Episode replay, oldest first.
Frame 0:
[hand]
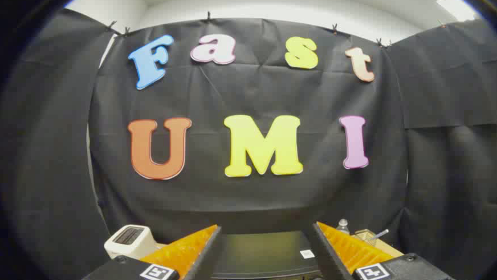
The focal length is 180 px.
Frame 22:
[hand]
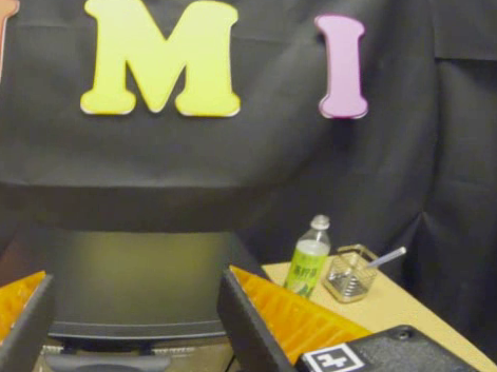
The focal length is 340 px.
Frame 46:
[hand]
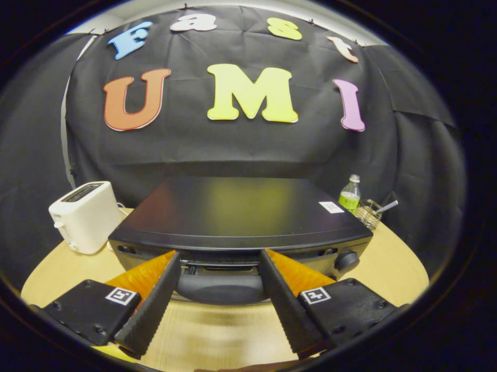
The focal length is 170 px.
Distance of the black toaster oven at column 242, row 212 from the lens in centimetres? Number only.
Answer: 21.5
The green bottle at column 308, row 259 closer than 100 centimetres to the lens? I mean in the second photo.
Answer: Yes.
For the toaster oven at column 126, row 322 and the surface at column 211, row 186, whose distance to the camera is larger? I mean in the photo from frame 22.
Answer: surface at column 211, row 186
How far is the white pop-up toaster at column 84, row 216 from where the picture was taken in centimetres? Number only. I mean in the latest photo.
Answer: 23.6
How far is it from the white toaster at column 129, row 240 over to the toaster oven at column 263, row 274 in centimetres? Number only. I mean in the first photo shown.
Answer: 45.0
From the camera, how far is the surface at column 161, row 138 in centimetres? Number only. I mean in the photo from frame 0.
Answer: 75.5
